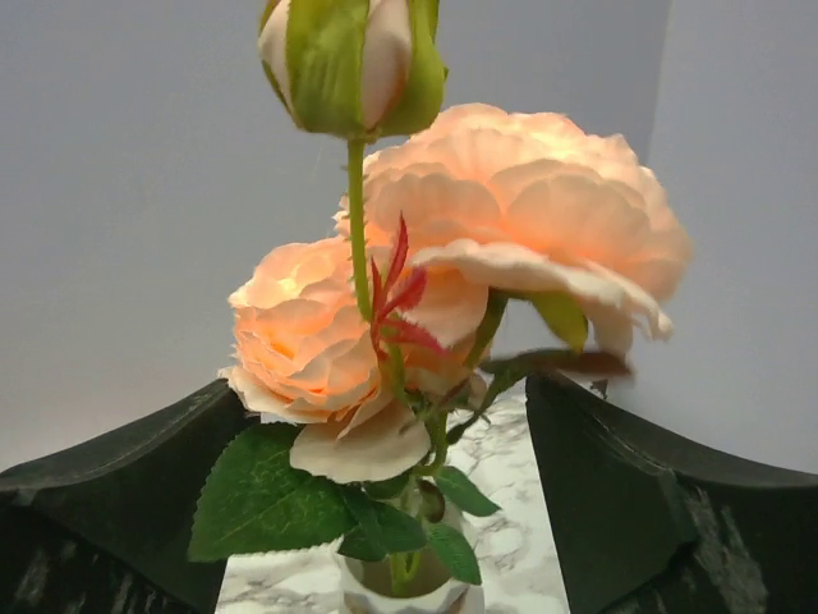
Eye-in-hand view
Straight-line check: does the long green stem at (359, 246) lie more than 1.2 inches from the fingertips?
Yes.
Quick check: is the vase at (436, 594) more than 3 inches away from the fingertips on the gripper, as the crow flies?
Yes.
